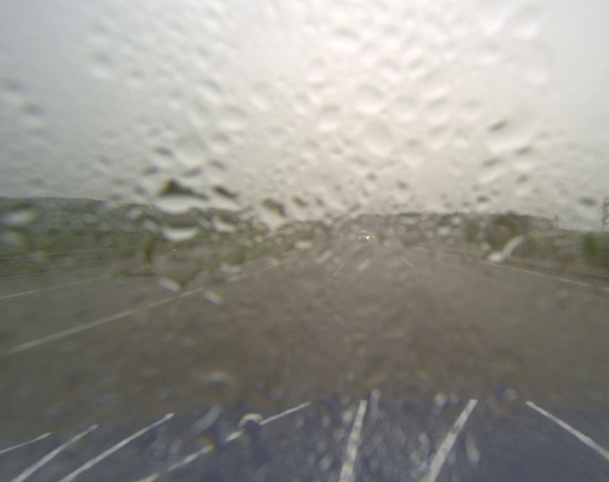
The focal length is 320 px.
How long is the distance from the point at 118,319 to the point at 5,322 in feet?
8.19

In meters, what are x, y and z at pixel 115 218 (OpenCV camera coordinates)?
(-18.67, -2.33, 37.54)

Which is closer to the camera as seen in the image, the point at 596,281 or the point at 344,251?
the point at 596,281

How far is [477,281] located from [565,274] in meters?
3.40

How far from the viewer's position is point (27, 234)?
27.7 metres

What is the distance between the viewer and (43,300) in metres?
11.4

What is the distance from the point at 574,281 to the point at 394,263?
895cm

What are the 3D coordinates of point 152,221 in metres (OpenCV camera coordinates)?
(-17.91, -2.46, 44.13)

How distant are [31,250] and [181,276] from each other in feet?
50.7

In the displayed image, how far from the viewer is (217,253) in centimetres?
2846

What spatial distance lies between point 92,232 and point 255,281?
2741 cm

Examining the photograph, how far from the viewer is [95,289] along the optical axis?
507 inches

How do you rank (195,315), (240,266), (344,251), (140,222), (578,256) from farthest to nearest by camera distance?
1. (140,222)
2. (344,251)
3. (240,266)
4. (578,256)
5. (195,315)

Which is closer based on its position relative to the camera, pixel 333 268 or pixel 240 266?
pixel 333 268

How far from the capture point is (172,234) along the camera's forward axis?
1944 inches

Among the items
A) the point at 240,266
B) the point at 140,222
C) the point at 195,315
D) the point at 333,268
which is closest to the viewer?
the point at 195,315

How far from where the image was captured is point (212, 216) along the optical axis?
263 ft

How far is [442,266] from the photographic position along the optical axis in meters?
14.6

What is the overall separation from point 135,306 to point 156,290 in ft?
9.09

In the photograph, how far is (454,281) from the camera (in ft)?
33.4

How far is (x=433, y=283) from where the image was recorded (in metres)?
9.92

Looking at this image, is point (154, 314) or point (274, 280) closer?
point (154, 314)

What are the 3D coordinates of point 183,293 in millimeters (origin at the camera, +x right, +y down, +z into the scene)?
(-3617, 1642, 11157)
